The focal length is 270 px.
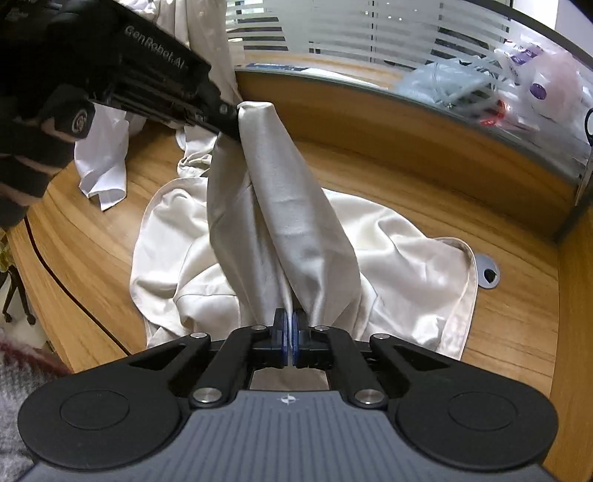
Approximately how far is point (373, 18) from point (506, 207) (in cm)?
35.3

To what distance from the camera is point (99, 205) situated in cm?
40.6

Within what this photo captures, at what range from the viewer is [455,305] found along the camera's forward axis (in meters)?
0.253

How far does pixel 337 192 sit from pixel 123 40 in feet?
0.988

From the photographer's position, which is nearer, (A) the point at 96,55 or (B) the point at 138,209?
(A) the point at 96,55

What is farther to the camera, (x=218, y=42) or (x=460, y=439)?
(x=218, y=42)

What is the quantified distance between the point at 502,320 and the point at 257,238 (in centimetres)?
30.2

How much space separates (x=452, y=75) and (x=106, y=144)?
0.568m

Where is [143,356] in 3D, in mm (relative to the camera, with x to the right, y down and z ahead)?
(-38, 29, 61)

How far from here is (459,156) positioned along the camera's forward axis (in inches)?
12.67

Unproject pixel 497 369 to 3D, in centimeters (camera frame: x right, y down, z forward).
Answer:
(22.7, 13.4, 21.0)

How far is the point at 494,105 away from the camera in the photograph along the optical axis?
25.0 cm

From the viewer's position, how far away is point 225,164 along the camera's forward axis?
0.134 m

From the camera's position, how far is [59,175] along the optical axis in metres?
0.497

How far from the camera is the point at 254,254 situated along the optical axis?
131 mm

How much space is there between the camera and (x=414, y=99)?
0.310 meters

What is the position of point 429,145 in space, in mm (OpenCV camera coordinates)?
(204, -144, 340)

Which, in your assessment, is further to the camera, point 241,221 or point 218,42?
point 218,42

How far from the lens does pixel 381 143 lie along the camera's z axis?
0.386m

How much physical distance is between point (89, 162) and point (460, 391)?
0.578 metres

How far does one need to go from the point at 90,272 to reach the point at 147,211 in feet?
0.415

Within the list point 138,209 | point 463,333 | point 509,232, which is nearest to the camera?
point 463,333

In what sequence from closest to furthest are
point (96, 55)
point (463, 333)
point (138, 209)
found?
point (96, 55) → point (463, 333) → point (138, 209)
